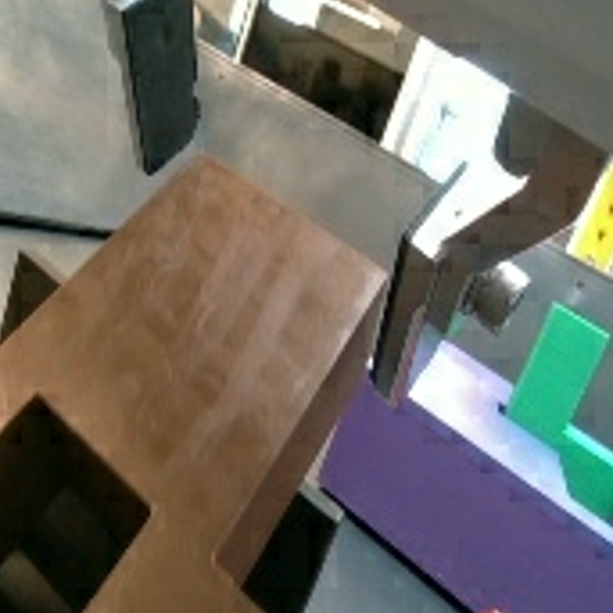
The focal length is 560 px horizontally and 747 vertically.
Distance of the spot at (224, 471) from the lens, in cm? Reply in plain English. 11.0 cm.
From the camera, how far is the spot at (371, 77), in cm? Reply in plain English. It's about 255.2 cm away.
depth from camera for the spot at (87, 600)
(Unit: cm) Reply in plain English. The spot at (87, 600) sits about 13.1 cm away.
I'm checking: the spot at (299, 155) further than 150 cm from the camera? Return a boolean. false
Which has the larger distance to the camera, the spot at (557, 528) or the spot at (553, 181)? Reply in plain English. The spot at (557, 528) is farther.
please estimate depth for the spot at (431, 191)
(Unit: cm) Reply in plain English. I'd estimate 57.1 cm.
